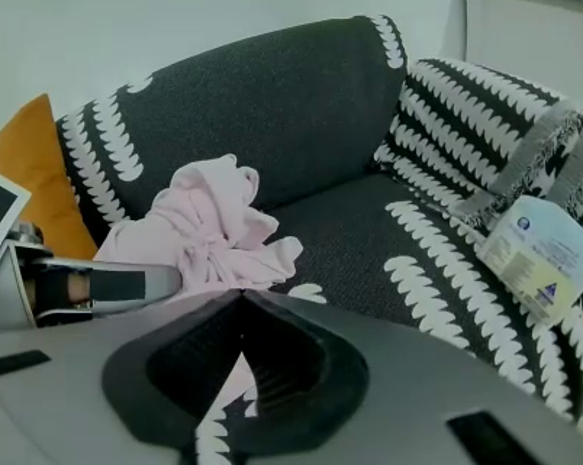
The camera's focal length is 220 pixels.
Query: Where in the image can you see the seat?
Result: (412, 229)
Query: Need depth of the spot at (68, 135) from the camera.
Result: 8 inches
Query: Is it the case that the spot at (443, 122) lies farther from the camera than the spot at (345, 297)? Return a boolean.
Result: true
